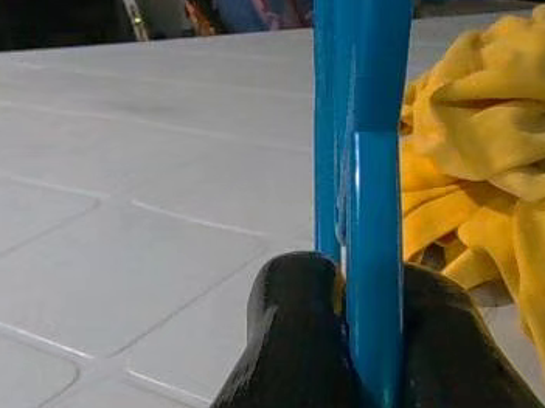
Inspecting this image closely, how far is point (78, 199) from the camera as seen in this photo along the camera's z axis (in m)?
0.375

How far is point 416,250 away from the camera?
0.857 ft

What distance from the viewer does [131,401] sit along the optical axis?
0.721 feet

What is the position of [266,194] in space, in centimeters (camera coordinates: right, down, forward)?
(-0.3, -0.5, 36.6)

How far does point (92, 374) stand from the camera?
23.4 centimetres

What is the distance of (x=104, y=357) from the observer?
9.53 inches

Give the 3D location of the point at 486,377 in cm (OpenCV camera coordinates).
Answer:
(2.2, 1.8, 6.3)

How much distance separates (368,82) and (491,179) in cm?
16.5

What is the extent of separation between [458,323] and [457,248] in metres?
0.191

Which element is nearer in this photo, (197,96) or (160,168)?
(160,168)

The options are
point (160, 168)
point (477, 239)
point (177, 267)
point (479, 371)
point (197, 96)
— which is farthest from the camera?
point (197, 96)

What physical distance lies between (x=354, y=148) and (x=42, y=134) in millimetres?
453

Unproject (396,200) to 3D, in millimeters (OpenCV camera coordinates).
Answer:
(14, 0, 71)

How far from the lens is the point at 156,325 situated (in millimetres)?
258

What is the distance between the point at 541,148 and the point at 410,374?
0.585 ft

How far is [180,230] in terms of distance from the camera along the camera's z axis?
1.090 ft

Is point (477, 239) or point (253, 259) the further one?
point (253, 259)

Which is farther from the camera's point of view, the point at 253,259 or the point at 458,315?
the point at 253,259

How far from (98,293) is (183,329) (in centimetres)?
5.1

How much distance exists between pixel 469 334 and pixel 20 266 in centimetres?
27.9

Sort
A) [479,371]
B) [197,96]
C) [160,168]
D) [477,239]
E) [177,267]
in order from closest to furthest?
[479,371], [477,239], [177,267], [160,168], [197,96]

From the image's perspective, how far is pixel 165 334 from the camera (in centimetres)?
25.2

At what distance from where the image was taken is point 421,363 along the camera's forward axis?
0.065 metres
